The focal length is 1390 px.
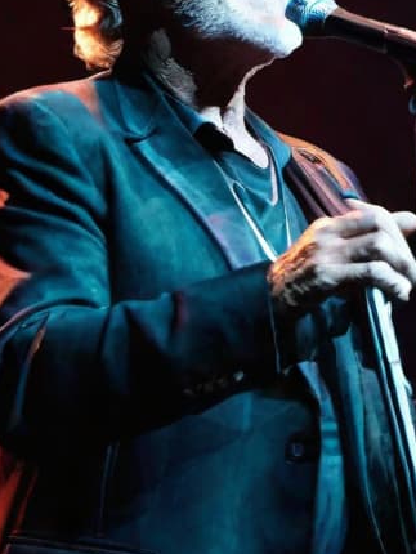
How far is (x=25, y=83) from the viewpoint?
544 cm

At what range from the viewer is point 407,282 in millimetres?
1668

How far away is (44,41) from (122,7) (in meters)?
3.08

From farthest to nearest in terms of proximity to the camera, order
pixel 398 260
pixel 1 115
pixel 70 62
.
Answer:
pixel 70 62, pixel 1 115, pixel 398 260

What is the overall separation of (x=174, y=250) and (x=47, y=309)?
24cm

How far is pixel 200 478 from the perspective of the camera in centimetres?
177

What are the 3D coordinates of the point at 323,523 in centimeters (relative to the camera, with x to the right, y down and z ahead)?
(16, 33, 186)

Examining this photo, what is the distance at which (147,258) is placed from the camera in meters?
1.93

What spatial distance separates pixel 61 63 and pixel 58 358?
3843 millimetres

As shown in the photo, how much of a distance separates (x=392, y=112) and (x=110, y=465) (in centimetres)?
438

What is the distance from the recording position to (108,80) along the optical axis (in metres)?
2.20

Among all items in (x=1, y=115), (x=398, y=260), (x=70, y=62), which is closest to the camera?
(x=398, y=260)

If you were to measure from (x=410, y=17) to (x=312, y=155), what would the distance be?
324 centimetres

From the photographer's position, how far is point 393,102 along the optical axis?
5874mm

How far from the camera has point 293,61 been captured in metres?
5.68

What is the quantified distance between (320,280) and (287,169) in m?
0.67

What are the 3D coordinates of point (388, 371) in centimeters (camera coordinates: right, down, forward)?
(24, 13, 183)

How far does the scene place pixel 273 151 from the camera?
2302 millimetres

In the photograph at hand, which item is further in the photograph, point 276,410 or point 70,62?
point 70,62

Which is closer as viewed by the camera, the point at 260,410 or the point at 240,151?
the point at 260,410

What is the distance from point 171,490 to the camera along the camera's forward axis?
69.1 inches

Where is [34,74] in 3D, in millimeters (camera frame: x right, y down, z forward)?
(-675, -789, 5433)

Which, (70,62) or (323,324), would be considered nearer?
(323,324)
